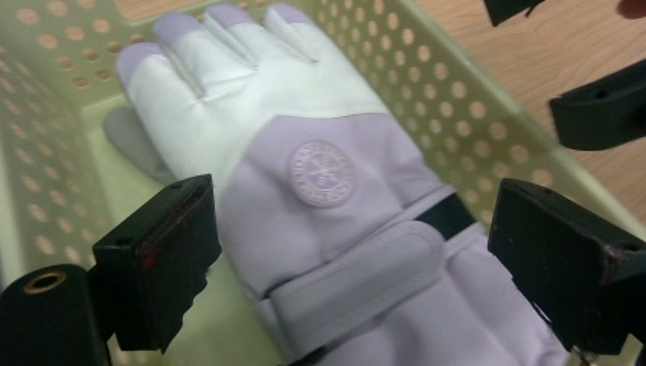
**In terms of width, is the round embossed lilac badge larger than 5.1 cm? Format: JSON**
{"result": false}

**The white-palmed glove doesn't move. Which direction in the frame, up or down, does the round embossed lilac badge have to travel to reach it? Format: JSON**
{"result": "up"}

